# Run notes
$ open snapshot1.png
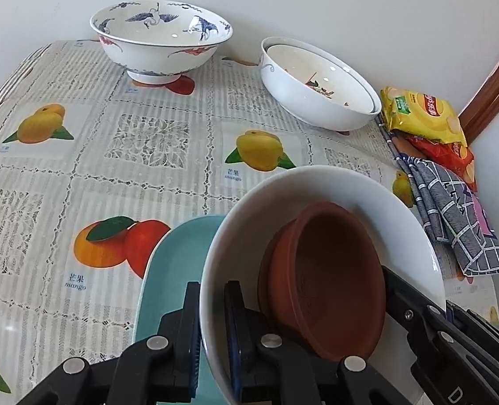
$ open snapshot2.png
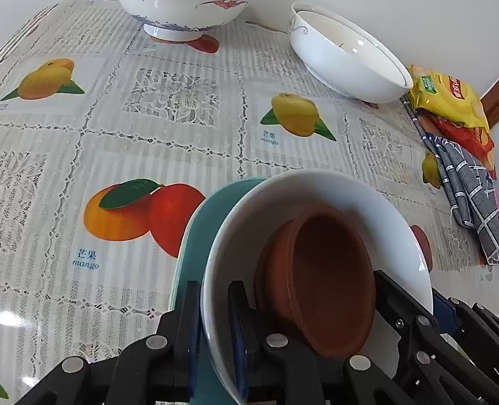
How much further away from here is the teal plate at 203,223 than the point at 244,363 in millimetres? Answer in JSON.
{"result_mm": 68}
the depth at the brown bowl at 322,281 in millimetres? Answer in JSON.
{"result_mm": 125}
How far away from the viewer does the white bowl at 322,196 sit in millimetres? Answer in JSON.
{"result_mm": 131}
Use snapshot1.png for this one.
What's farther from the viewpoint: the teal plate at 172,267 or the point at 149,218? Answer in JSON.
{"result": "point at 149,218"}
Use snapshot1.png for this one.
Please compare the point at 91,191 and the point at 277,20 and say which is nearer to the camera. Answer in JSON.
{"result": "point at 91,191"}
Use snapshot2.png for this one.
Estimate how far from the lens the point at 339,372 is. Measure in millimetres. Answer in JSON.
{"result_mm": 68}
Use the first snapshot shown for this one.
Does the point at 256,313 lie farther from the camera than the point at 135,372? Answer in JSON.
{"result": true}
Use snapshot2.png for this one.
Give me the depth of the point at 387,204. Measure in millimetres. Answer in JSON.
{"result_mm": 132}
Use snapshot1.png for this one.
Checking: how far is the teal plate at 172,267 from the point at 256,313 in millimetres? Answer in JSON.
{"result_mm": 101}
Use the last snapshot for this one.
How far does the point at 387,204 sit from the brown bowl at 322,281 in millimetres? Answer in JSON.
{"result_mm": 54}
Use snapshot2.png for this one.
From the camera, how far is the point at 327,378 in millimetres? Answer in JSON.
{"result_mm": 65}
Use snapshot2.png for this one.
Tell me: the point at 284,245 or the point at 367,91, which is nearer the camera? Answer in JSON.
{"result": "point at 284,245"}
